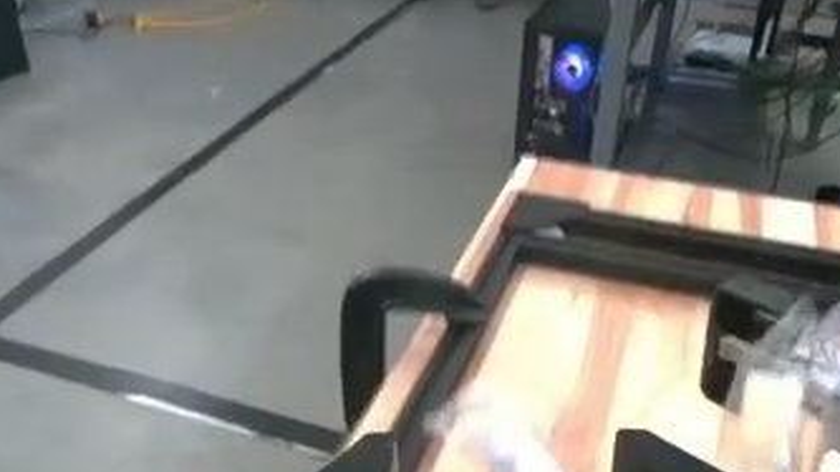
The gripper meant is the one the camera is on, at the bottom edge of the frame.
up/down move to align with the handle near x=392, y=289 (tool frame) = Down 11cm.
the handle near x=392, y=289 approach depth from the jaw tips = 42cm.
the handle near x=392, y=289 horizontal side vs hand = Left.
